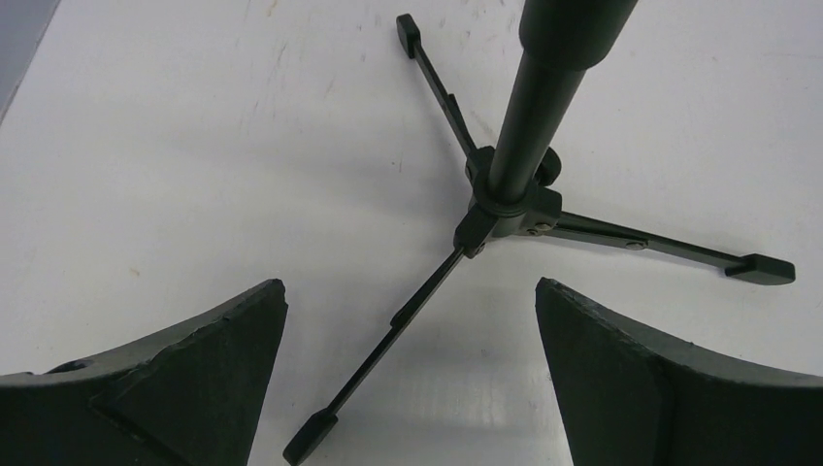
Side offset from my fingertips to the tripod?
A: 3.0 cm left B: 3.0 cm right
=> B
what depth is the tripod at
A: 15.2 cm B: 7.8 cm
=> B
